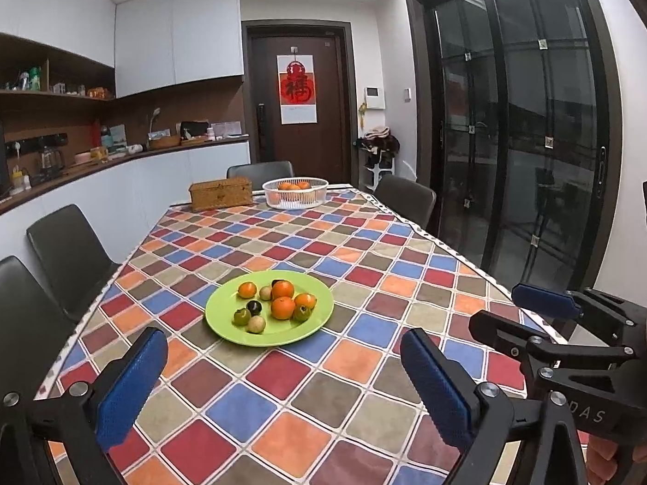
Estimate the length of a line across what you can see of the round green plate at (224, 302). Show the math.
Physical size ≈ 21.8 cm
Opposite edges: (205, 308), (332, 308)
Size in pixels = 332 - 205 = 127 px
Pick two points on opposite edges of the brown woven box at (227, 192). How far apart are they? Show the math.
Physical size ≈ 24.6 cm
Opposite edges: (191, 197), (251, 189)
Size in pixels = sqrt((251 - 191)^2 + (197 - 189)^2) = 61 px
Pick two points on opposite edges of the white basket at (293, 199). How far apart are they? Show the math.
Physical size ≈ 23.5 cm
Opposite edges: (265, 193), (326, 193)
Size in pixels = 326 - 265 = 61 px
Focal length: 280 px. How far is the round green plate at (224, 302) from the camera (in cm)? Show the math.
Distance = focal length * physical size / size in pixels = 280 * 21.8 / 127 = 48.1 cm
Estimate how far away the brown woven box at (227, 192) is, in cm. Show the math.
Distance = focal length * physical size / size in pixels = 280 * 24.6 / 61 = 112.9 cm
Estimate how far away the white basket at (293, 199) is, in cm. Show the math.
Distance = focal length * physical size / size in pixels = 280 * 23.5 / 61 = 107.9 cm
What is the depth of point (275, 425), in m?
0.28
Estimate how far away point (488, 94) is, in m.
1.17
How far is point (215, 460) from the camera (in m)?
0.24
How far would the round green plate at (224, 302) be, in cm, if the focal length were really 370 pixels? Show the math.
Distance = focal length * physical size / size in pixels = 370 * 21.8 / 127 = 63.5 cm
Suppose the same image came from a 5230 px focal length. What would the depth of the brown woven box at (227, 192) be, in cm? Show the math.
Distance = focal length * physical size / size in pixels = 5230 * 24.6 / 61 = 2109.1 cm
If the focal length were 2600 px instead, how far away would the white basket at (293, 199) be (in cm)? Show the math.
Distance = focal length * physical size / size in pixels = 2600 * 23.5 / 61 = 1001.6 cm
